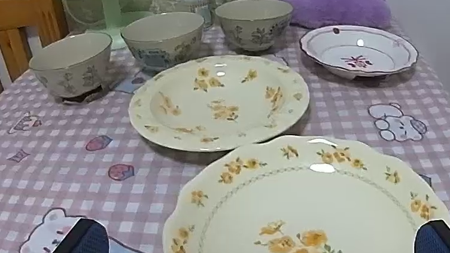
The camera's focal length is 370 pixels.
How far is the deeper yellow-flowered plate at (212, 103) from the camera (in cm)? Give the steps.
Physical span ≈ 20.3 cm
Edge pixels: (129, 110), (309, 95)
Apparent span = √((309 - 129)² + (110 - 95)²) = 181 px
Depth = focal length × physical span / apparent span = 370 × 20.3 / 181 = 41.5 cm
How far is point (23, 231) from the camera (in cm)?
29.0
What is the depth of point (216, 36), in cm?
65.7
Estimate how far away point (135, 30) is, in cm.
54.2
